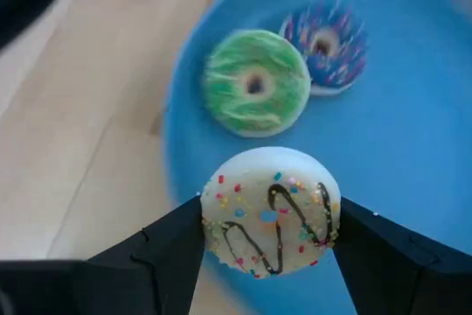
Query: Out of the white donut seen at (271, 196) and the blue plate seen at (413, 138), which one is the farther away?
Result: the blue plate
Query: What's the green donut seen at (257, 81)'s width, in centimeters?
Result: 5.0 centimeters
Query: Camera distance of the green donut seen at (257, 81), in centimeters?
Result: 13.6 centimeters
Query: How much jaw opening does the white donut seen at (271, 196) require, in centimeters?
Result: 4.4 centimeters
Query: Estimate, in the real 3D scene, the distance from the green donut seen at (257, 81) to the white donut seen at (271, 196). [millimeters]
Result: 70 millimeters
